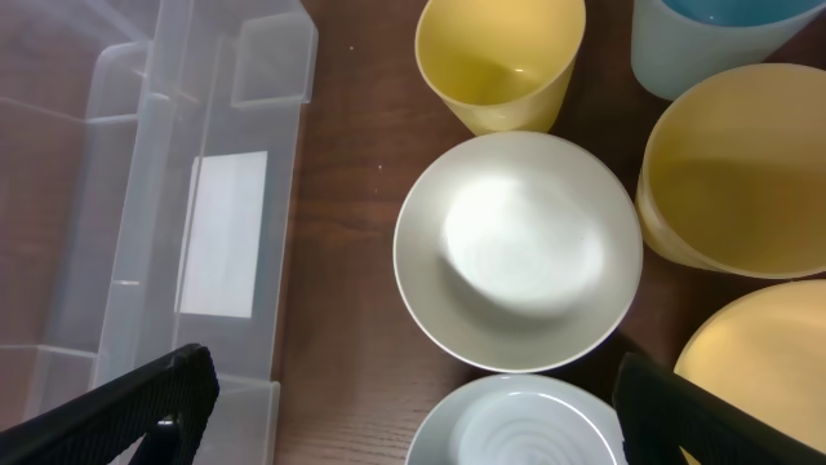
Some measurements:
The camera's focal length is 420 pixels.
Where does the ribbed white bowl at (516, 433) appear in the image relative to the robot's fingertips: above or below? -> below
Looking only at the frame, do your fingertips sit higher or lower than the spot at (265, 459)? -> higher
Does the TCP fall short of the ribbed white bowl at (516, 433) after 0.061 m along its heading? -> yes
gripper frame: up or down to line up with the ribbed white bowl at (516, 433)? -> down
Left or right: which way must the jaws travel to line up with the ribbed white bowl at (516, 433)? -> right
